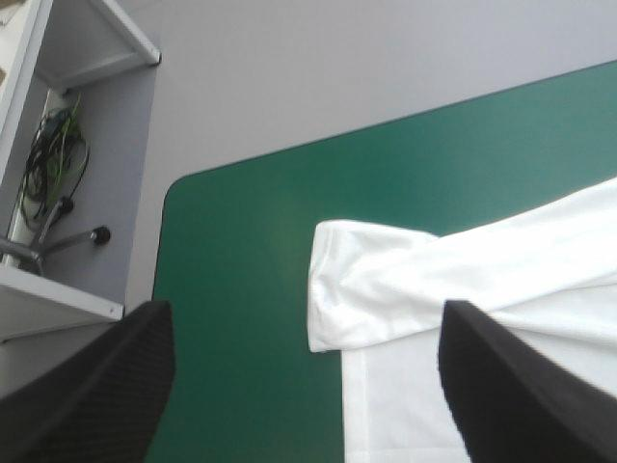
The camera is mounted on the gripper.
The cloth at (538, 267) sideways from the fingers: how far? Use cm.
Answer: 20.4 cm right
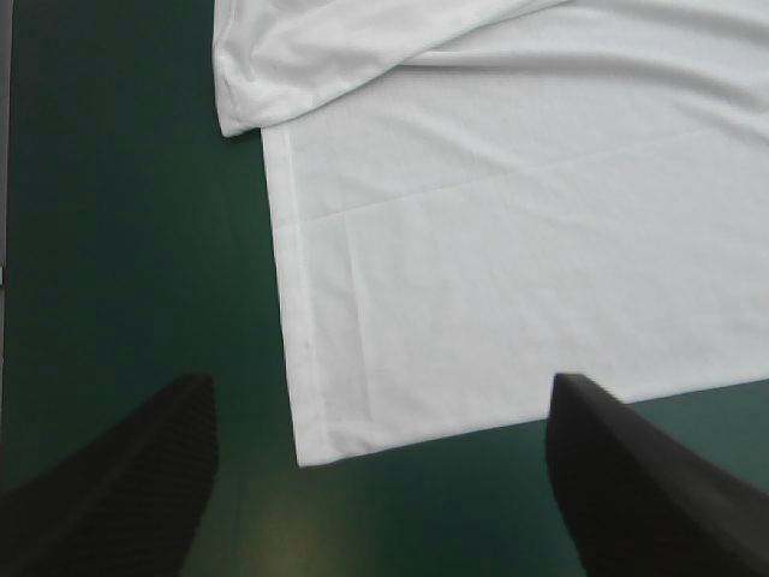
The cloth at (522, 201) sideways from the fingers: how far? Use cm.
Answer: 9.7 cm right
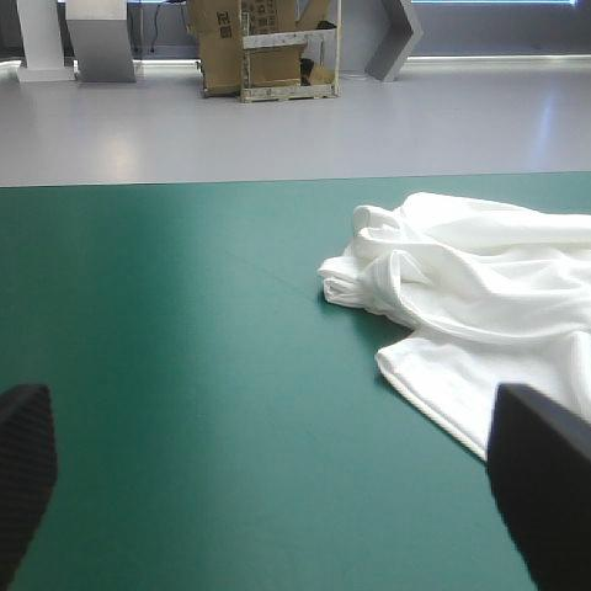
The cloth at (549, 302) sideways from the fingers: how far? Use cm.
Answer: 18.5 cm right
